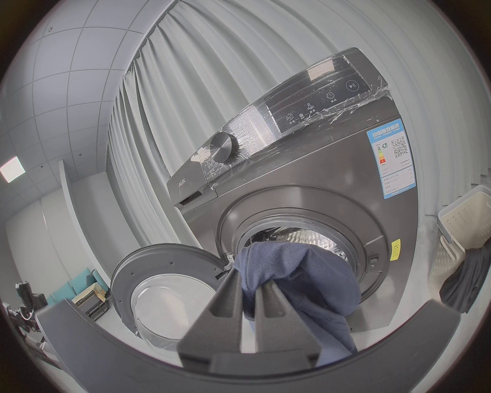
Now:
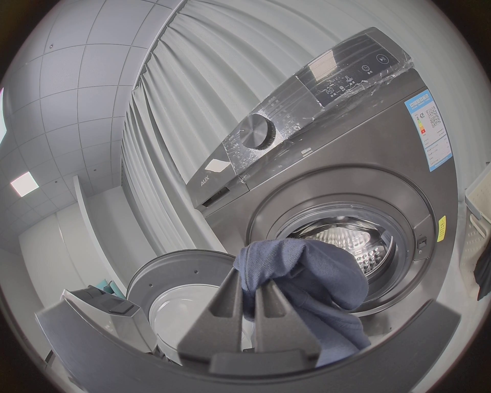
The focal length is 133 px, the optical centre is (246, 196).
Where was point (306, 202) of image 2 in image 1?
[265, 211]
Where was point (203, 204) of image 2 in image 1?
[180, 203]
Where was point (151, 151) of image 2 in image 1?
[138, 141]
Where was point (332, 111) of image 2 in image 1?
[288, 137]
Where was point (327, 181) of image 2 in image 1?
[282, 197]
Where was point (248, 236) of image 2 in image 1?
[218, 235]
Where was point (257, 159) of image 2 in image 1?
[224, 171]
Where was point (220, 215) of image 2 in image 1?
[194, 215]
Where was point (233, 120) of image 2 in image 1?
[220, 119]
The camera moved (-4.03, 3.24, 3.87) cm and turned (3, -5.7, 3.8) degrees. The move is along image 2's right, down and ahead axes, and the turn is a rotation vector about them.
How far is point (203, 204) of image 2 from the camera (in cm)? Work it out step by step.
Match in image 1: (180, 203)
Lens distortion: small
With the camera's turn undone = (180, 203) rotated by (-3, 5.7, -3.8) degrees = (196, 213)
Parallax in y = 213 − 204 = 9 px, too small to triangulate
Estimated depth ≈ 37.2 cm
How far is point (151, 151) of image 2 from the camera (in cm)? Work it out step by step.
Match in image 1: (138, 141)
Lens distortion: too large to triangulate
Estimated depth ≈ 119.5 cm
